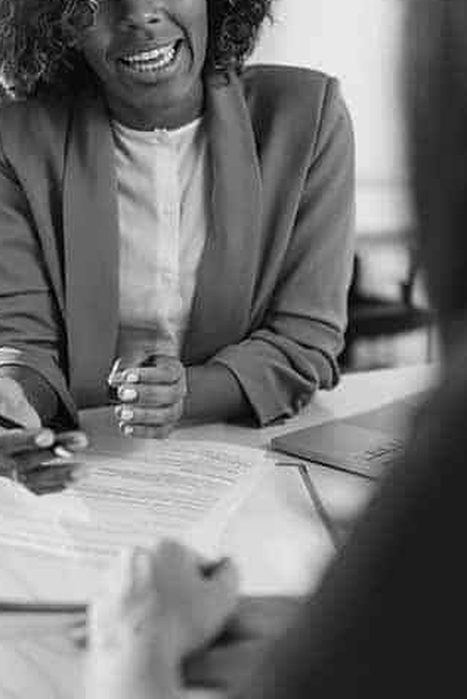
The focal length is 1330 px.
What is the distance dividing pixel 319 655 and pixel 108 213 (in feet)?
3.86

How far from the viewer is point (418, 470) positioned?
42cm

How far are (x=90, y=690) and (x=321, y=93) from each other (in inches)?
44.3

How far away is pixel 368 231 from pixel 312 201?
1346 millimetres

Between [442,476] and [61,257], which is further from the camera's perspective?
[61,257]

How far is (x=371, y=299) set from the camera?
3.49m

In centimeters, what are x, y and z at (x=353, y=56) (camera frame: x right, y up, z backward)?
(42, 102, -462)

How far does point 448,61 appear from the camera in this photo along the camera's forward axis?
1.51 feet

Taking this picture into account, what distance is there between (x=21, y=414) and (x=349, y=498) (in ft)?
1.18

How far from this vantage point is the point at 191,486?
3.93 feet

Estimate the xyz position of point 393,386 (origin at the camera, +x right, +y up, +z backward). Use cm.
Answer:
(20, -5, -164)

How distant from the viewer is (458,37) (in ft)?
1.49

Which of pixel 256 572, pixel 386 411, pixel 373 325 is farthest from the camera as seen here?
pixel 373 325

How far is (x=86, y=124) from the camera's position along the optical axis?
1612mm

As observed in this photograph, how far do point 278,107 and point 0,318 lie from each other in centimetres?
43

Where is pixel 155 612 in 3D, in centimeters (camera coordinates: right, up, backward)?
(-4, -15, -77)

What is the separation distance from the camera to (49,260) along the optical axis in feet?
5.14

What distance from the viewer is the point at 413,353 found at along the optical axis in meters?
4.86

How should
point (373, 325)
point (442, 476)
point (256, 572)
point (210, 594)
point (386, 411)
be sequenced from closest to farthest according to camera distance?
point (442, 476) < point (210, 594) < point (256, 572) < point (386, 411) < point (373, 325)

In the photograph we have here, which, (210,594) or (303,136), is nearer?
(210,594)

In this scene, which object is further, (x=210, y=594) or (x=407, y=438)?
(x=210, y=594)

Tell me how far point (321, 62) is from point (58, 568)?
4165 mm

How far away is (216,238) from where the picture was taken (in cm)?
159
